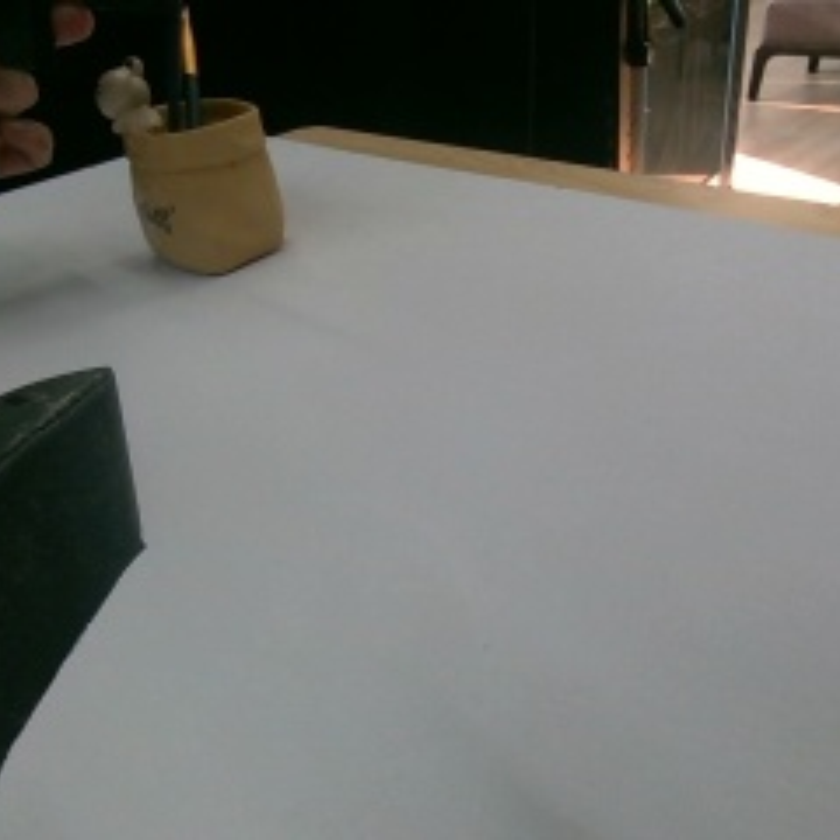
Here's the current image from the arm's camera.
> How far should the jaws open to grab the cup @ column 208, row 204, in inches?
Probably around 3.0in.
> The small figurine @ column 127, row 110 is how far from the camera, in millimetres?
The depth is 390mm.
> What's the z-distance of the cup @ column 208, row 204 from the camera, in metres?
It's roughly 0.392m from the lens.
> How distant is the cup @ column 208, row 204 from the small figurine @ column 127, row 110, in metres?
Roughly 0.064m in a straight line.
